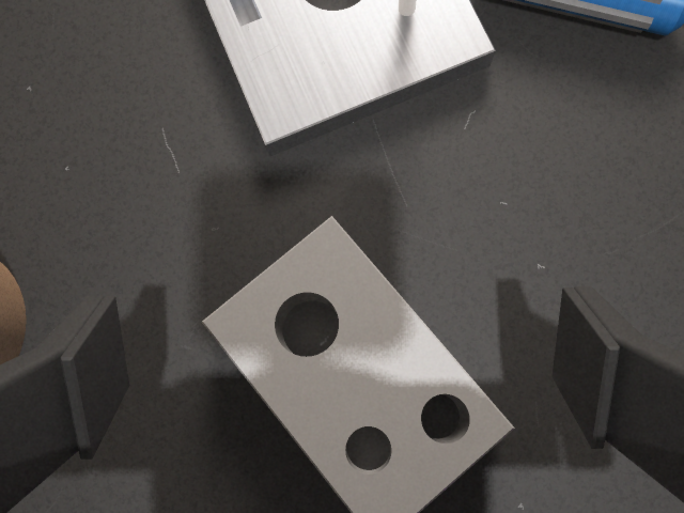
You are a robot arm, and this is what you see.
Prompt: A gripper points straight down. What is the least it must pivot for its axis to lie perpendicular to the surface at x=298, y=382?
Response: 0°.

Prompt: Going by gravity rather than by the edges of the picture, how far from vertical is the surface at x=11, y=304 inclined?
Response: 6°.

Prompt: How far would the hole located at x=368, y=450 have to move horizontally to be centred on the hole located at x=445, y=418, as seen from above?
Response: 2 cm.

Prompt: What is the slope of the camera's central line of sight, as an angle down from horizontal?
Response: 78°.

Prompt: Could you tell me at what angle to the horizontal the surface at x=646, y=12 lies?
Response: 55°.

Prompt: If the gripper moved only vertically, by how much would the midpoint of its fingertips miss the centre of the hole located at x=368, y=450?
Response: 3 cm.

